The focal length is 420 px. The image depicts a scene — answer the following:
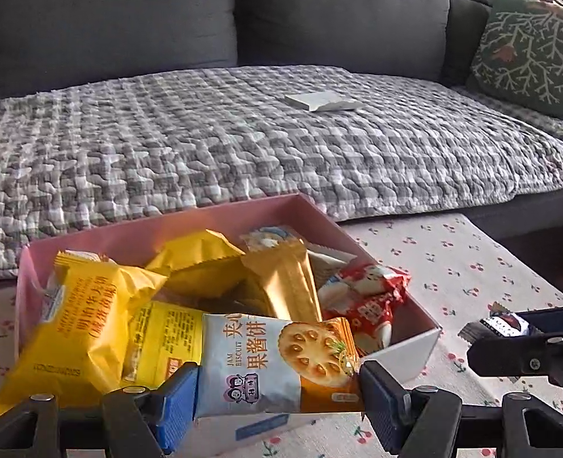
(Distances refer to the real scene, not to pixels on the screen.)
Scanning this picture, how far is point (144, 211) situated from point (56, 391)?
0.233m

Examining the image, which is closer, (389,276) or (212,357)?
(212,357)

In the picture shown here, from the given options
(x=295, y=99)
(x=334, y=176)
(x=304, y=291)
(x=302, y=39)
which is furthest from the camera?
(x=302, y=39)

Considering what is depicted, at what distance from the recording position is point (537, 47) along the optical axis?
901 mm

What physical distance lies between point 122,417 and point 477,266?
1.306ft

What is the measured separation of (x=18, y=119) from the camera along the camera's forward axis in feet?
1.853

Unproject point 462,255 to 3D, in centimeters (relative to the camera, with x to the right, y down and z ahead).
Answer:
(19.2, 2.5, 42.0)

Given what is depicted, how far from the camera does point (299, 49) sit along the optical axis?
88.8 centimetres

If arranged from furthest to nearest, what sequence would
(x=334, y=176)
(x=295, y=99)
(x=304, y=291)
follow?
1. (x=295, y=99)
2. (x=334, y=176)
3. (x=304, y=291)

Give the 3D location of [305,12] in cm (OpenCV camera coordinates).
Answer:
(5.3, -48.7, 86.1)

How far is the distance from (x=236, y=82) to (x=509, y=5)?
2.948ft

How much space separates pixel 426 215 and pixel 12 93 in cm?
75.2

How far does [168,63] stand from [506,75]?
2.719 feet

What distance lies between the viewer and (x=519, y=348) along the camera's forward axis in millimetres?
151

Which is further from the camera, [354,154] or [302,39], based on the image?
[302,39]

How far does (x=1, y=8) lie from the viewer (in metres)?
0.614

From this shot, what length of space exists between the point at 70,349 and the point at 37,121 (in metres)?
0.508

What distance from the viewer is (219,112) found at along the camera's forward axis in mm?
525

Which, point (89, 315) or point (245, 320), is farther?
point (89, 315)

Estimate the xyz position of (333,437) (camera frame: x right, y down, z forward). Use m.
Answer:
(0.031, 0.123, 0.229)

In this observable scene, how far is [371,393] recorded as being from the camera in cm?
12.0

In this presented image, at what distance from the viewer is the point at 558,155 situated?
628 millimetres

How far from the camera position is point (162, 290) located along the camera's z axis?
0.857 ft
